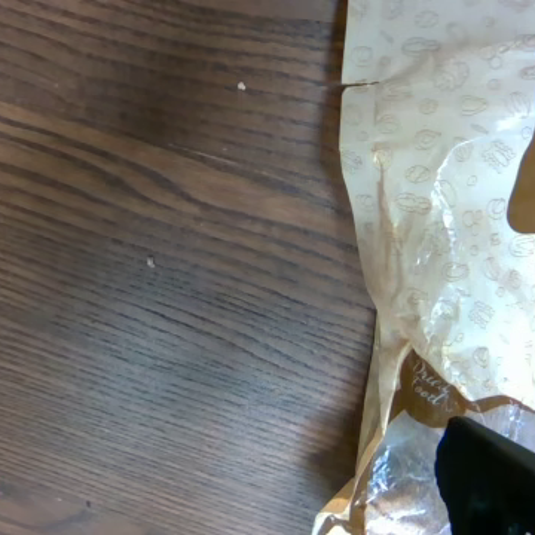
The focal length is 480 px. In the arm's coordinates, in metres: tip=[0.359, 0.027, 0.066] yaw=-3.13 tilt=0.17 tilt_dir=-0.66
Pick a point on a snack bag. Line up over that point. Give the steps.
Snack bag: pixel (508, 134)
Going straight down, the gripper lands at: (229, 295)
Offset right in the image ≈ 0.066 m
Offset up in the image ≈ 0.056 m
Image right, in the arm's axes = (cos(yaw), sin(yaw)) = (cos(-3.13), sin(-3.13)) = (-1.000, -0.012)
Image up, in the arm's axes = (-sin(yaw), cos(yaw)) = (0.012, -1.000)
Move = offset right * image right + offset up * image up = 0.066 * (-1.000, -0.012) + 0.056 * (0.012, -1.000) = (-0.065, -0.057) m
Target = tip + move = (0.359, 0.027) + (-0.065, -0.057) = (0.294, -0.030) m
Distance to move = sqrt((-0.065)^2 + (-0.057)^2) = 0.086 m
Lined up already (within 0.02 m)? 0.086 >= 0.02, so no
